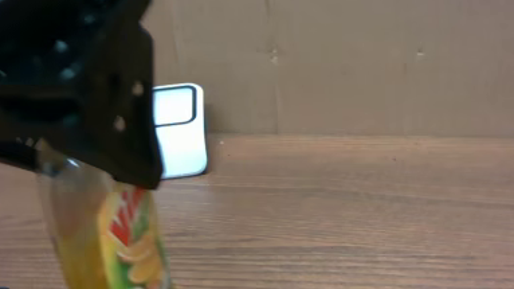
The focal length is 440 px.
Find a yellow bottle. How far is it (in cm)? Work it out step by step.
Pixel: (125, 269)
Edge pixels: (60, 261), (160, 237)
Apparent size = sqrt((160 - 60)**2 + (261 - 237)**2) = 103 px
True size ~ 5.1 cm
Distance = focal length * true size / apparent size = 440 * 5.1 / 103 = 21.8 cm
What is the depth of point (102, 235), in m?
0.208
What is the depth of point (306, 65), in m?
0.602
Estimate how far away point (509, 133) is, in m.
0.564
